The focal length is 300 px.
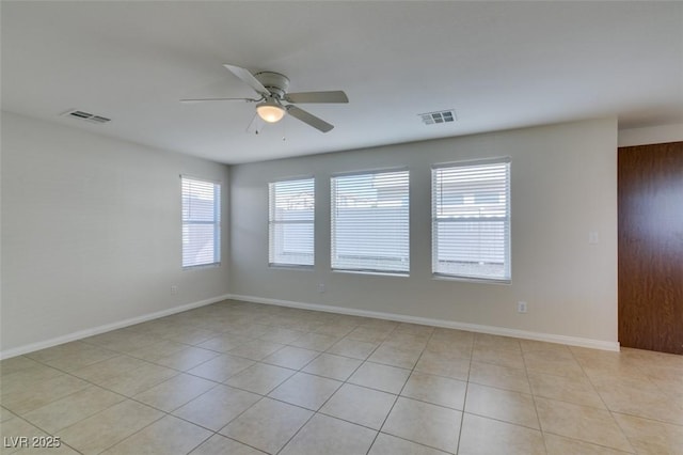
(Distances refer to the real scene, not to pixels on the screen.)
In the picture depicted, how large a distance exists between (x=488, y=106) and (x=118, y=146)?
4661 mm

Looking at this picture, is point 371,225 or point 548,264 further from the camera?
point 371,225

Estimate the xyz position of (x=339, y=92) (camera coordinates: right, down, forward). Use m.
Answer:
(-0.01, -0.92, 2.04)

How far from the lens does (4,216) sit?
3.15 meters

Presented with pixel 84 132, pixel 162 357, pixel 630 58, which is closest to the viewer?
pixel 630 58

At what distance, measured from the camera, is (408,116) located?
3270 mm

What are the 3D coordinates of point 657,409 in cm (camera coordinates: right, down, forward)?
(235, 135, 223)

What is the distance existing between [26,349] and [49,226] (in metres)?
1.35

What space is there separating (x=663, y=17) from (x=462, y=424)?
2.79 m

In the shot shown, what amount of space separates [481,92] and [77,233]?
481 centimetres

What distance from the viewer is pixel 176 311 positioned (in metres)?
4.86

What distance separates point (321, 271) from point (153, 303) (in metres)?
2.59

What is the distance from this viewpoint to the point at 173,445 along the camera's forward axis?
6.17 feet

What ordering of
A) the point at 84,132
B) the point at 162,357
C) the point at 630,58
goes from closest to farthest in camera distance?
the point at 630,58, the point at 162,357, the point at 84,132

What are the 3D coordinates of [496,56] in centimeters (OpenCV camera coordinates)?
(109, -121, 212)

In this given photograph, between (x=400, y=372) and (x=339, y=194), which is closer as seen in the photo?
(x=400, y=372)

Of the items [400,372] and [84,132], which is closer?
[400,372]

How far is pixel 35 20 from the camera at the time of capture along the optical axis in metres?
1.76

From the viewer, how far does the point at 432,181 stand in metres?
4.15

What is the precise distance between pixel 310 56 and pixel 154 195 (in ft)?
12.0

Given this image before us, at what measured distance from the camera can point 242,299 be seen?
5676 mm

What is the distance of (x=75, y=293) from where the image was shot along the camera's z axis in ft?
12.1

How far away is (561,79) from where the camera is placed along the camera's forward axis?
246cm
